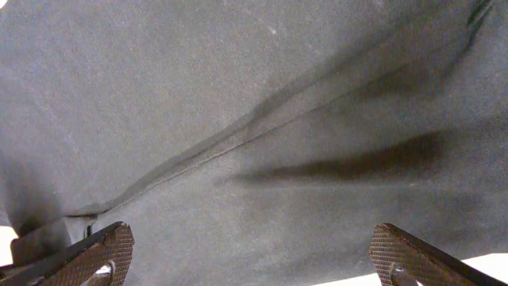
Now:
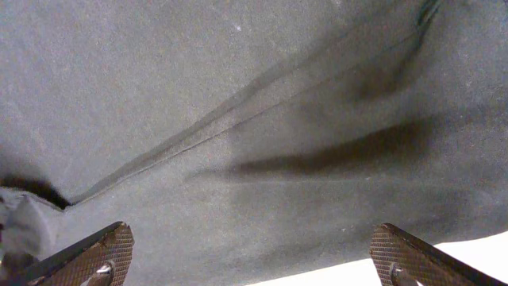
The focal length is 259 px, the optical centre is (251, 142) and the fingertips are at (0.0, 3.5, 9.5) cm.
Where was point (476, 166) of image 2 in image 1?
out of view
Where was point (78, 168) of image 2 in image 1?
[108, 171]
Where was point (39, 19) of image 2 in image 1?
[76, 27]
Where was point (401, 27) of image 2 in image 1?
[450, 27]
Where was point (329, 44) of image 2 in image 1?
[371, 45]
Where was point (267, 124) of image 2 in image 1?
[304, 128]
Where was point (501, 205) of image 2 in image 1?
out of view
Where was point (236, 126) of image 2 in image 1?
[269, 131]
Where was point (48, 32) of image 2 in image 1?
[84, 39]
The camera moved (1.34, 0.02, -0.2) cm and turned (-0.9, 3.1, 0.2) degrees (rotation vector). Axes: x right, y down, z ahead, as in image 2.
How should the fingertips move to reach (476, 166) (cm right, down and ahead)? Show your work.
In image 1: out of view, so can't triangulate
Estimated depth ≈ 13.9 cm
Right of the camera ≈ 12.3 cm
Down from the camera ≈ 1.3 cm
From the fingertips = (right, down, depth) - fingertips = (12.3, 1.3, 13.9) - (0.0, 3.5, 9.5) = (12.3, -2.2, 4.4) cm
Between the fingers? no
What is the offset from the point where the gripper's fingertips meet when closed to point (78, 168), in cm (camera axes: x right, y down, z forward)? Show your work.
In image 1: (108, 171)
Lens distortion: small, but the point shifts too little to triangulate reliably
Estimated depth ≈ 25.5 cm
Right of the camera ≈ -17.3 cm
Down from the camera ≈ 2.7 cm
From the fingertips = (right, down, depth) - fingertips = (-17.3, 2.7, 25.5) - (0.0, 3.5, 9.5) = (-17.3, -0.8, 16.0) cm
Between the fingers? no
